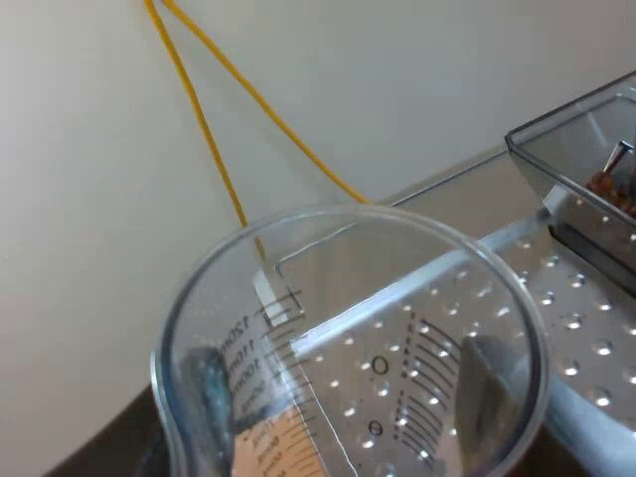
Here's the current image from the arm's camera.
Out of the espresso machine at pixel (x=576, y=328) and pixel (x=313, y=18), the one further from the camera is pixel (x=313, y=18).
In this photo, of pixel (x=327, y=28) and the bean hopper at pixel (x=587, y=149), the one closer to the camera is the bean hopper at pixel (x=587, y=149).
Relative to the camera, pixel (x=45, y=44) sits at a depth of 0.81m.
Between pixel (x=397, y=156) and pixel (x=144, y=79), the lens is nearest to pixel (x=144, y=79).
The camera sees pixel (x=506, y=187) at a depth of 0.33m.
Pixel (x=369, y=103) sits 1.06m from the camera.
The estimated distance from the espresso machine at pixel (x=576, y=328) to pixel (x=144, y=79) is 0.77m.
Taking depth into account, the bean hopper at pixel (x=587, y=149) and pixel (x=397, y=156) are 0.84m apart.
